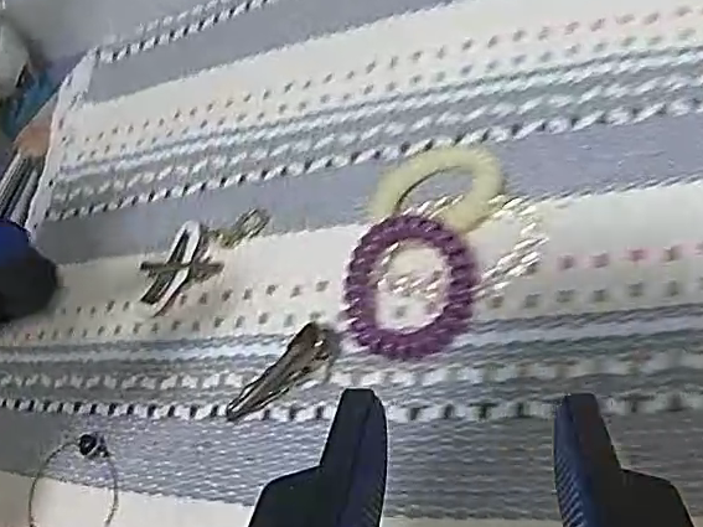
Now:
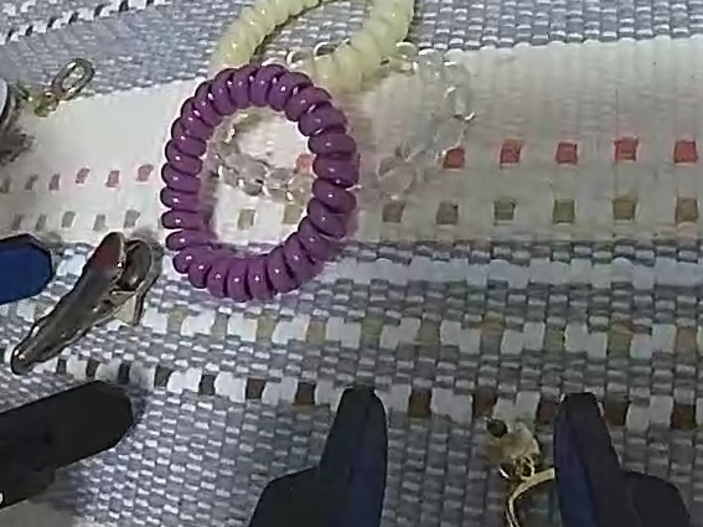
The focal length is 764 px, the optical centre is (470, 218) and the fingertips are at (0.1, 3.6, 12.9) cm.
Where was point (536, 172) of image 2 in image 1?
[583, 273]
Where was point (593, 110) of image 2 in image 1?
[617, 233]
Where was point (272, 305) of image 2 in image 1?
[423, 363]
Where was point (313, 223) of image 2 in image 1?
[448, 311]
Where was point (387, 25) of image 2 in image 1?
[486, 186]
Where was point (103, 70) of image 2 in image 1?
[275, 217]
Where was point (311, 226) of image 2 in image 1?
[447, 312]
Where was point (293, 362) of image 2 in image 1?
[439, 395]
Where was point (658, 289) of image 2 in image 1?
[657, 335]
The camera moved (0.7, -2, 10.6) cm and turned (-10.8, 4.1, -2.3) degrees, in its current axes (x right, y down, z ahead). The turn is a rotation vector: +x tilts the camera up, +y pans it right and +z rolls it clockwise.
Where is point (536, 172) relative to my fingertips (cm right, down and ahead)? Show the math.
In image 1: (583, 273)
Lens distortion: small
With the camera's turn undone = (583, 273) rotated by (10.8, -4.1, 2.3) degrees = (528, 132)
Parallax in y = 132 - 172 = -40 px
Pixels from centre = 132 - 218 = -86 px
Depth = (focal length · move down - pixels from centre · move ahead) / parallax = (764 · (-2) - (-86) · 10.6) / (-40) = (-1528 - (-911.6)) / (-40) = -616.4 / (-40) = 15.4 cm
Right of the camera = (x - centre x) · depth / focal length = (536 - 470) · 15.4 / 764 = 1.3 cm
Down from the camera = (y - centre y) · depth / focal length = (172 - 218) · 15.4 / 764 = -0.9 cm
Offset = (right, down, depth) - fingertips = (1.3, -0.9, 15.4) - (0.1, 3.6, 12.9) = (1.2, -4.5, 2.5) cm
If I closed now, would that point be between the fingertips? no
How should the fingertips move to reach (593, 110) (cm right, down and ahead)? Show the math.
In image 1: (617, 233)
Lens distortion: small
With the camera's turn undone = (617, 233) rotated by (10.8, -4.1, 2.3) degrees = (565, 93)
Parallax in x = 565 - 593 = -28 px
Pixels from centre = 565 - 470 = 95 px
Depth = (focal length · move right - pixels from centre · move ahead) / parallax = (764 · 0.7 - 95 · 10.6) / (-28) = (534.8 - 1007) / (-28) = -472.2 / (-28) = 16.9 cm
Right of the camera = (x - centre x) · depth / focal length = (593 - 470) · 16.9 / 764 = 2.7 cm
Down from the camera = (y - centre y) · depth / focal length = (110 - 218) · 16.9 / 764 = -2.4 cm
Offset = (right, down, depth) - fingertips = (2.7, -2.4, 16.9) - (0.1, 3.6, 12.9) = (2.6, -6.0, 4.0) cm
If I closed now, would that point be between the fingertips? no
